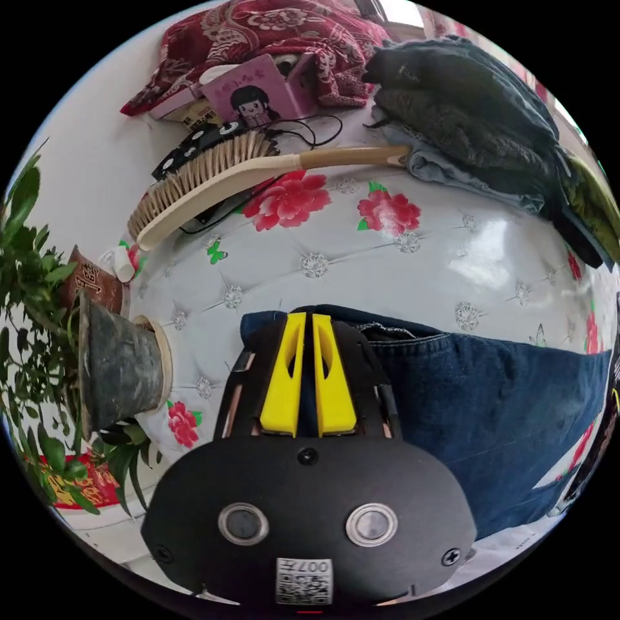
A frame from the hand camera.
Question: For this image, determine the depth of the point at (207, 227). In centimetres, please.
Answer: about 28.1 centimetres

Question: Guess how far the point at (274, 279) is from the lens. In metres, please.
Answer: about 0.233 metres

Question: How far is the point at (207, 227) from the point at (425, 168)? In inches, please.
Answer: about 14.9 inches

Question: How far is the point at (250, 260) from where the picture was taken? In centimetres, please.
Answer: about 24.8 centimetres

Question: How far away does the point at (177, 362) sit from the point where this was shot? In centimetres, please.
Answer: about 25.7 centimetres

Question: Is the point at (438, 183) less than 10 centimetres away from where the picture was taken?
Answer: no

